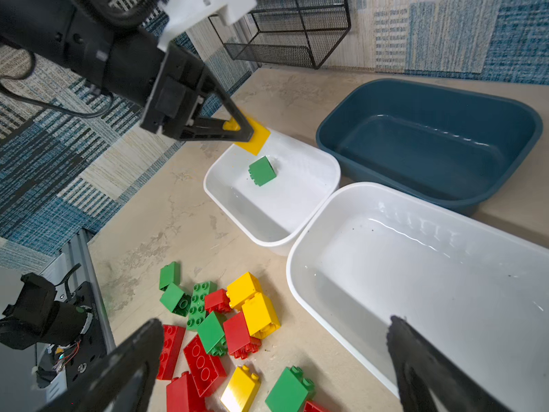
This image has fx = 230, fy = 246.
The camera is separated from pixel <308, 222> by 0.299 meters.
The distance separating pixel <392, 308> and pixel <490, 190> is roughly 0.155 meters.
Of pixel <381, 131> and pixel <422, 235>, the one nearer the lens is pixel <422, 235>.
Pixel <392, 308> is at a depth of 0.268 meters.
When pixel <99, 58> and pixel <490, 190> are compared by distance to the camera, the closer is pixel <99, 58>.
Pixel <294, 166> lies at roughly 0.441 meters from the camera.
